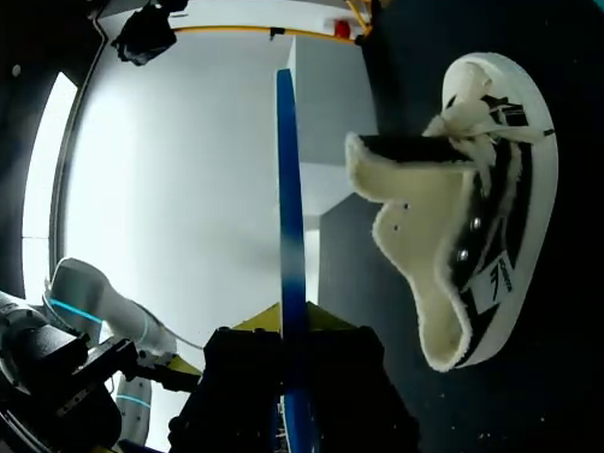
Give the depth of the insole at [289, 230] relative to the camera. (Unit: meters)
Answer: About 0.09 m.
Is the separation between the shoe at [474, 230] and the camera under 0.09 m?
Answer: No.
Which one is more distant from the lens: the spot at [161, 234] or the spot at [401, 313]?
Answer: The spot at [161, 234].
Compare the spot at [403, 204] with the spot at [147, 282]: which one is closer to the camera?
Answer: The spot at [403, 204].
Distance, the spot at [161, 234] to the insole at [289, 230] in meters?
Answer: About 1.61 m.
Could you estimate how far the spot at [114, 233] is from the camera in meters?
Answer: About 1.36 m.
Could you estimate how far the spot at [93, 252] is from the camera in meters?
Answer: About 1.30 m.
Tell me the distance from the viewpoint to the spot at [190, 290]. (Unit: meters)
Answer: About 1.45 m.
